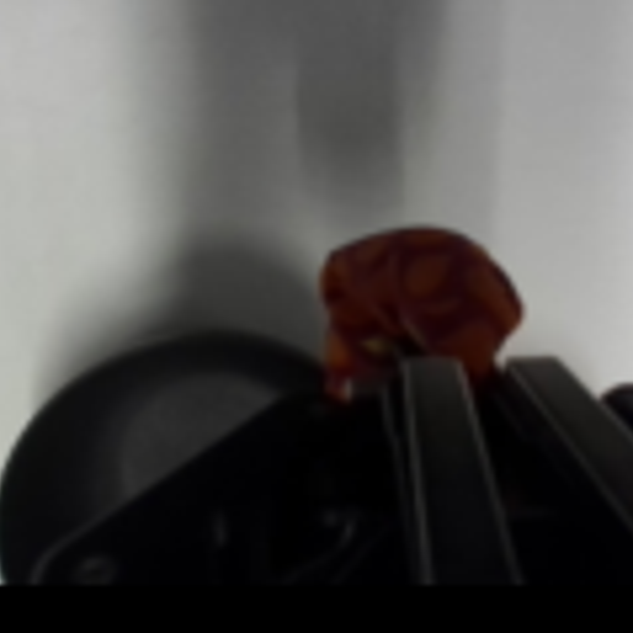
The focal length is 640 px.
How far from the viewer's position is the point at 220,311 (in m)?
0.311

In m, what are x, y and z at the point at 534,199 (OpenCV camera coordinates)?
(0.106, -0.058, 0.312)

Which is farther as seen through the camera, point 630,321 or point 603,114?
point 630,321

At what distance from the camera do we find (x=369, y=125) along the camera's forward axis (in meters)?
0.294

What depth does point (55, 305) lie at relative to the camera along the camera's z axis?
301mm

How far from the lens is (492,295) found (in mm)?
137

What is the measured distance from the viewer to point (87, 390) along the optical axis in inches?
10.49

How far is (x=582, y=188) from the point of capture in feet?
1.029

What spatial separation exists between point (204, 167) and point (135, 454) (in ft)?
0.473

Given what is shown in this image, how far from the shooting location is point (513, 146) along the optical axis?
30.4cm

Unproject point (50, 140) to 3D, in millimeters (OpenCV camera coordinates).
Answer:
(-119, -79, 280)

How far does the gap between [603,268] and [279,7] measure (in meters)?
0.204

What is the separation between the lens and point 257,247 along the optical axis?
0.304 metres

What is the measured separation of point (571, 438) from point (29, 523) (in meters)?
0.252

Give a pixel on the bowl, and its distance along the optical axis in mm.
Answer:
(146,438), 319 mm

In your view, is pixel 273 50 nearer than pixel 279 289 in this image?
Yes

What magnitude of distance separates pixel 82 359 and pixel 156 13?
6.46 inches
